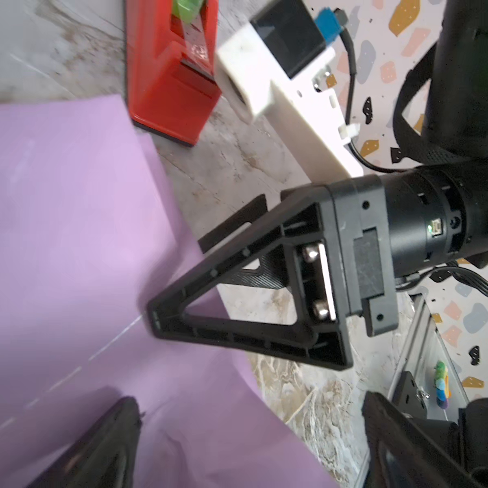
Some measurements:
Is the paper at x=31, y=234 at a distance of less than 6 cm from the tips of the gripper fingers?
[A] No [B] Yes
A
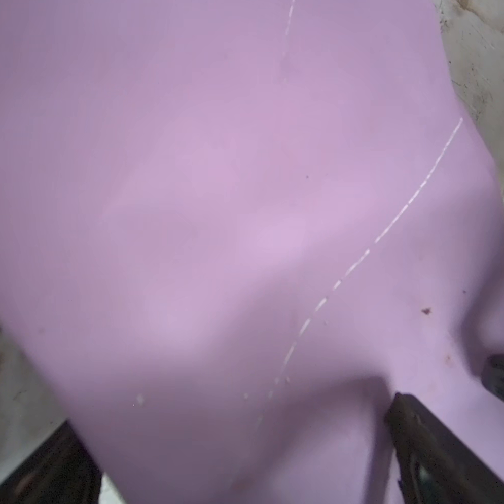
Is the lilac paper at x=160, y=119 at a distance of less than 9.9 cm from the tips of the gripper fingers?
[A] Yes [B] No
A
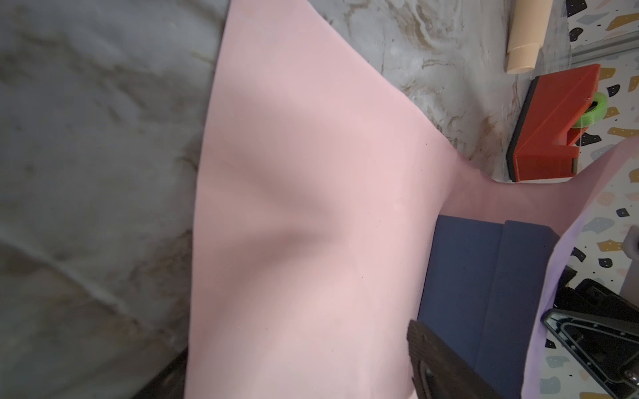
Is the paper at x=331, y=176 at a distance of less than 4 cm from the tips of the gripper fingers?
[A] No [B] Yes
A
